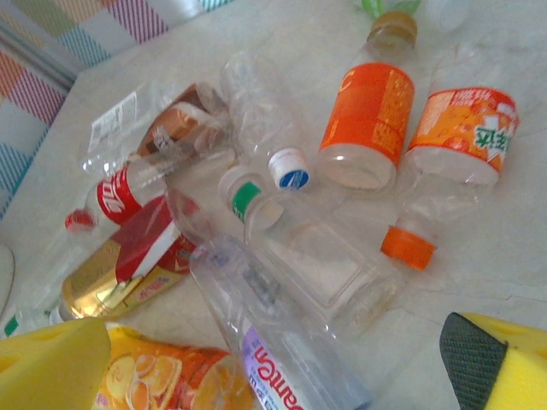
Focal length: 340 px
Input: What side-to-side motion aligns the claw with the red-and-yellow label at pixel column 473, row 121?
Output: 11.6 cm to the right
Input: Estimate the sideways and vertical offset of the purple label at pixel column 276, row 395 from the gripper's line of sight.
Output: 0.2 cm to the right and 10.0 cm down
Input: how much further does the gripper need to advance to be level with the purple label at pixel column 276, row 395
Output: 5.0 cm
Input: Question for the scene: gripper goes 7 cm ahead in its facing direction — is the red-and-yellow label at pixel column 473, row 121 still beyond it? True or false?
Output: True
